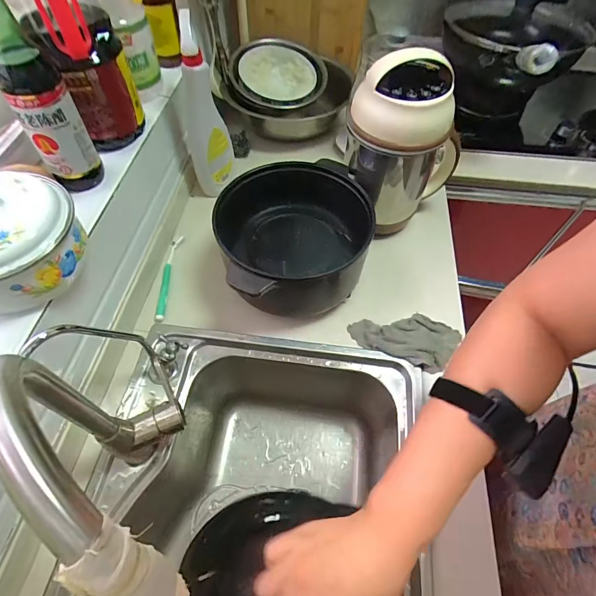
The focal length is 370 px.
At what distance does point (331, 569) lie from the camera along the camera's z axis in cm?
29.3

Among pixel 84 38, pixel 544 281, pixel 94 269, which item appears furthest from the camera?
pixel 94 269

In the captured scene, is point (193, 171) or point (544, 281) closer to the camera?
point (544, 281)

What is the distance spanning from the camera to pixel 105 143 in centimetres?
57.5

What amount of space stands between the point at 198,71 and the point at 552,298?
62.0 cm

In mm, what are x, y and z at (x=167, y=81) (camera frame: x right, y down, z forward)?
(-270, -451, 761)

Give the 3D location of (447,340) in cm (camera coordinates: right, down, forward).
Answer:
(24.1, 6.9, 58.9)

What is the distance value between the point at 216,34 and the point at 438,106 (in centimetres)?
63.7

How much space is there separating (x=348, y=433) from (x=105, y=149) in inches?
25.54

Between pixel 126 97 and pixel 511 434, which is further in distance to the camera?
pixel 126 97

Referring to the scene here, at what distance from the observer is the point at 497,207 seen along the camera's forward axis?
93.8cm

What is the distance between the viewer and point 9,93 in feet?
1.359

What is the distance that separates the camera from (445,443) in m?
0.315

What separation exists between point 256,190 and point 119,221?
0.328 meters

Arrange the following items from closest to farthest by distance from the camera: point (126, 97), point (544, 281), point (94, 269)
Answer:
point (544, 281) → point (126, 97) → point (94, 269)

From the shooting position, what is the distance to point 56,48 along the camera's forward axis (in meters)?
0.478

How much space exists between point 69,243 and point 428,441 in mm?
422

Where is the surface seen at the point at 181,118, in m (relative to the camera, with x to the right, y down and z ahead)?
(-0.220, -0.338, 0.689)

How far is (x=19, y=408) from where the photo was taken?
0.192 meters

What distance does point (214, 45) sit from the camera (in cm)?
88.7

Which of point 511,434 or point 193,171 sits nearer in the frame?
point 511,434

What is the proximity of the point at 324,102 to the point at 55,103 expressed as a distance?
0.675m

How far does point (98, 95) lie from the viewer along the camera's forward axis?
520mm
